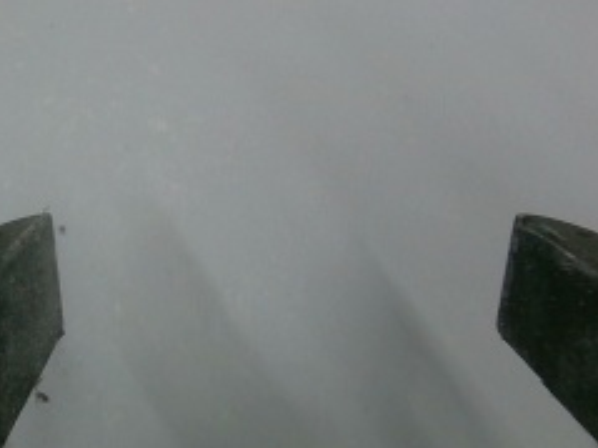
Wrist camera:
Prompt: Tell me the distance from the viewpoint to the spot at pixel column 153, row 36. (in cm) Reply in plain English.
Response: It's about 14.5 cm away.

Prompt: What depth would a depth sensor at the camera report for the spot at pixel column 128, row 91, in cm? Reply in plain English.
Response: 13.8 cm.

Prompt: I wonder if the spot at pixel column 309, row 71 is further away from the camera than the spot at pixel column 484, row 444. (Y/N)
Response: Y

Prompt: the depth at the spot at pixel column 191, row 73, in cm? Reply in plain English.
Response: Depth: 14.2 cm.

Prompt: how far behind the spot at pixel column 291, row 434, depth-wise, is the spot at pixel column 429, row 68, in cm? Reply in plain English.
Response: It's 3.9 cm deeper.

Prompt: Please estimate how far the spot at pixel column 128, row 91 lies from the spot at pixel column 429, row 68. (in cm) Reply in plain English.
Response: My estimate is 8.1 cm.

